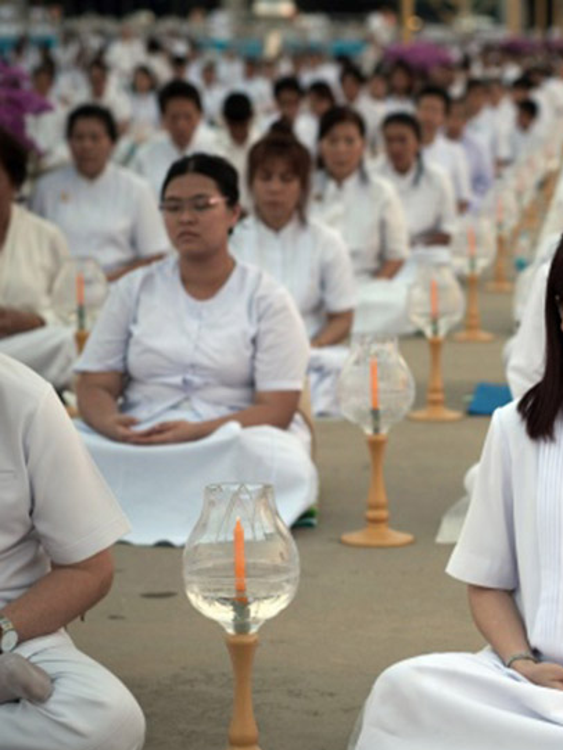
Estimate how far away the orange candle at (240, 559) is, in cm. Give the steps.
Opposite edges: (239, 518), (241, 599)
True span: about 13.9 cm
Span in the image = sqrt((241 - 239)^2 + (599 - 518)^2) = 81 px
Focal length: about 3400 px
Depth = focal length * true span / span in the image = 3400 * 13.9 / 81 = 583.5 cm
